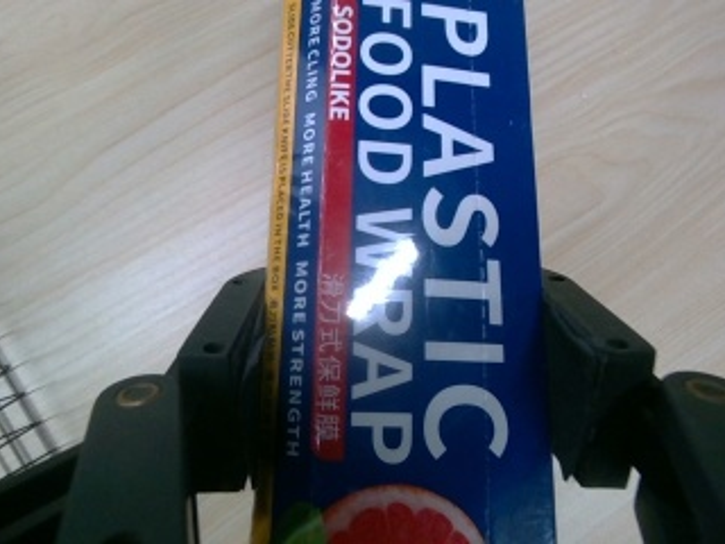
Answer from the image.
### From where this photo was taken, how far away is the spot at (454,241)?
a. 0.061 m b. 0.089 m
b

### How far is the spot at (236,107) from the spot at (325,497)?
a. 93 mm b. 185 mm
b

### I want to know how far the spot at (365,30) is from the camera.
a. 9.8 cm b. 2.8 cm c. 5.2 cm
a

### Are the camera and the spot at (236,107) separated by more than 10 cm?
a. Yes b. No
a

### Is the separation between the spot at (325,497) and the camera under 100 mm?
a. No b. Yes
b

